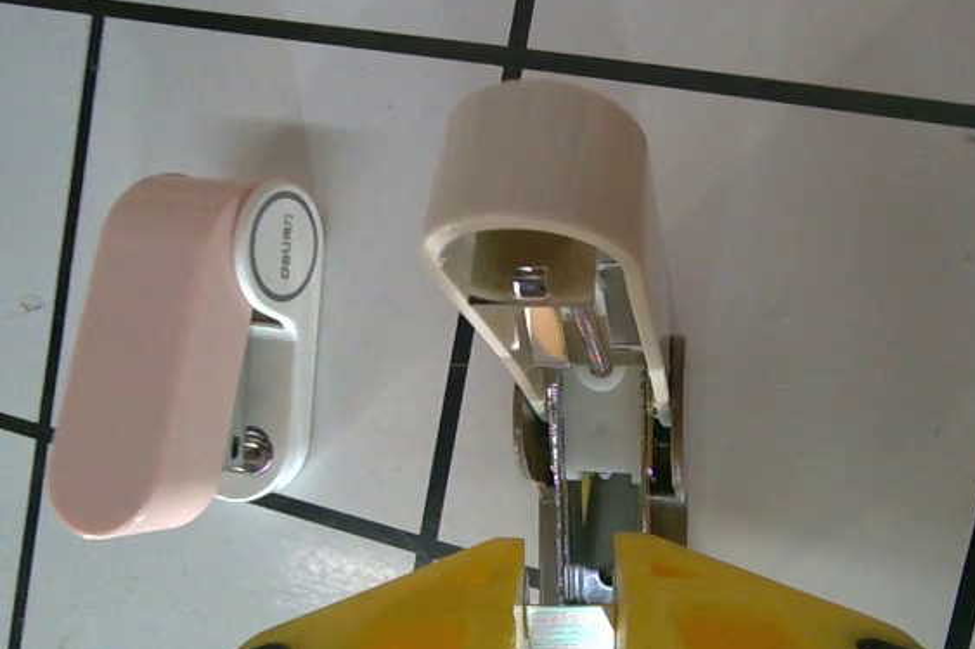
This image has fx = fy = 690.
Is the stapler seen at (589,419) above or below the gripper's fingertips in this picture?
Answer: The stapler seen at (589,419) appears above the gripper's fingertips in the picture.
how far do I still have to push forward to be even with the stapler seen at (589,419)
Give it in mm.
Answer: Estimated 24 mm.
